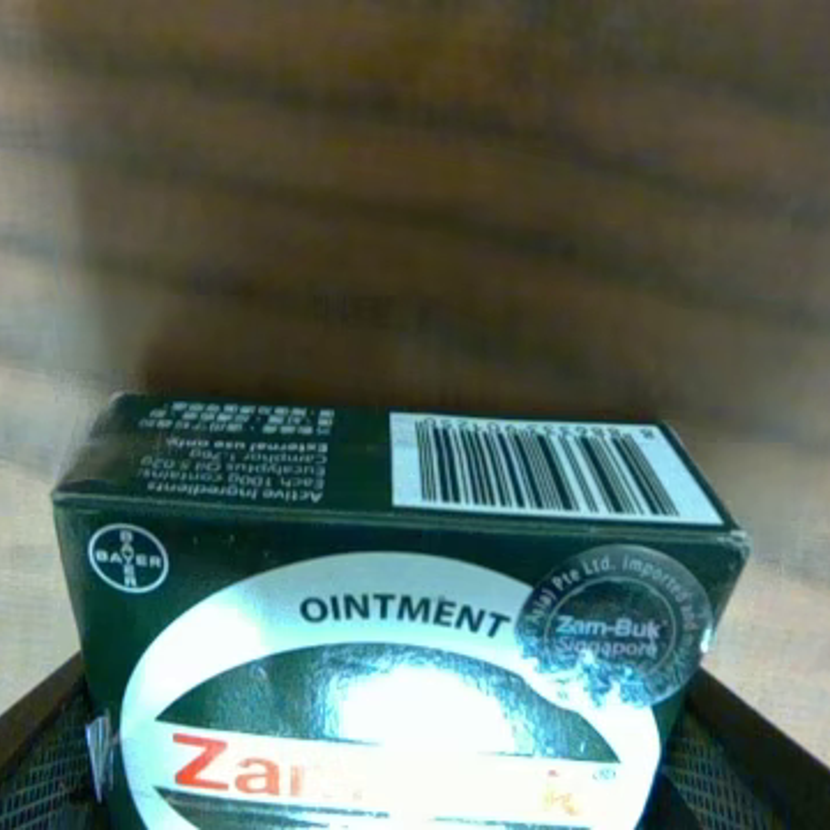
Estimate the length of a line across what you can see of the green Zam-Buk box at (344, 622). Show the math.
True size ≈ 5.8 cm
Edges: (75, 608), (706, 643)
Apparent size = √((706 - 75)² + (643 - 608)²) = 632 px
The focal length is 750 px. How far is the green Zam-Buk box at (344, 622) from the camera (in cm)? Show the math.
Distance = focal length × true size / apparent size = 750 × 5.8 / 632 = 6.9 cm
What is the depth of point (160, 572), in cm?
6.7
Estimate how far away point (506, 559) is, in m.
0.064
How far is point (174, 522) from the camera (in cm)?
6.5
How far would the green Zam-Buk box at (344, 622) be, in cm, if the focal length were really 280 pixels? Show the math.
Distance = focal length × true size / apparent size = 280 × 5.8 / 632 = 2.6 cm
